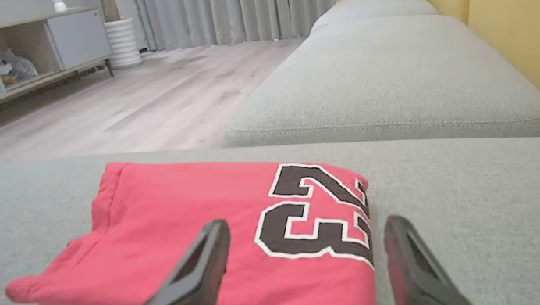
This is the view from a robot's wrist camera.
Query: closer to camera: pixel (184, 42) or pixel (69, 103)?
Result: Pixel (69, 103).
Query: In three-dimensional space, how far apart are pixel (57, 189) and pixel (488, 245), in cm?
Result: 40.4 cm.
Query: Camera-to-pixel (119, 74) range, in cm?
Result: 315.3 cm.
Query: Can you estimate how far pixel (277, 91) is from pixel (229, 199), in cm?
Result: 49.6 cm.
Query: Tell me the distance from the camera to pixel (57, 189). Use cm.
Result: 41.3 cm.
